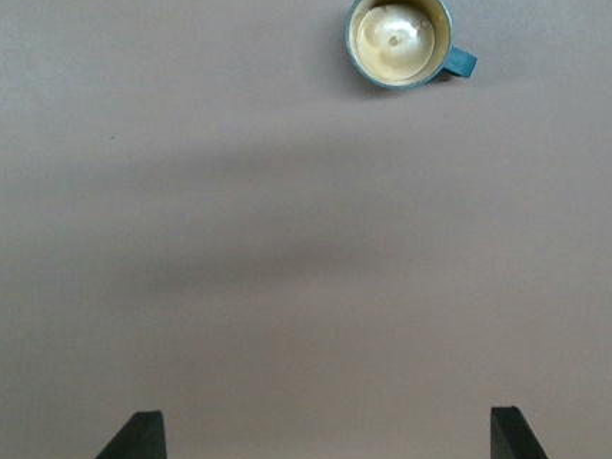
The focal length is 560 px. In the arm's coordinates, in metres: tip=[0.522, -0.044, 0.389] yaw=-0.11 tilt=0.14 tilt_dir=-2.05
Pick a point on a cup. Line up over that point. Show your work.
Cup: at (399, 20)
Spot straight below the gripper: (371, 178)
Offset right in the picture ≈ 0.026 m
Offset up in the picture ≈ 0.147 m
Picture right, in the arm's axes = (cos(yaw), sin(yaw)) = (cos(-0.11), sin(-0.11)) = (0.994, -0.110)
Picture up, in the arm's axes = (-sin(yaw), cos(yaw)) = (0.110, 0.994)
Move = offset right * picture right + offset up * picture up = 0.026 * (0.994, -0.110) + 0.147 * (0.110, 0.994) = (0.042, 0.143) m
New position = tip + move = (0.522, -0.044) + (0.042, 0.143) = (0.564, 0.099) m
Distance to move = sqrt(0.042^2 + 0.143^2) = 0.149 m
Already lined up (within 0.02 m)? 0.149 >= 0.02, so no
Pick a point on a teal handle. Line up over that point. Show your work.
Teal handle: at (459, 62)
Spot straight below the gripper: (371, 178)
Offset right in the picture ≈ 0.078 m
Offset up in the picture ≈ 0.109 m
Picture right, in the arm's axes = (cos(yaw), sin(yaw)) = (cos(-0.11), sin(-0.11)) = (0.994, -0.110)
Picture up, in the arm's axes = (-sin(yaw), cos(yaw)) = (0.110, 0.994)
Move = offset right * picture right + offset up * picture up = 0.078 * (0.994, -0.110) + 0.109 * (0.110, 0.994) = (0.090, 0.100) m
New position = tip + move = (0.522, -0.044) + (0.090, 0.100) = (0.612, 0.056) m
Distance to move = sqrt(0.090^2 + 0.100^2) = 0.135 m
Already lined up (within 0.02 m)? 0.135 >= 0.02, so no
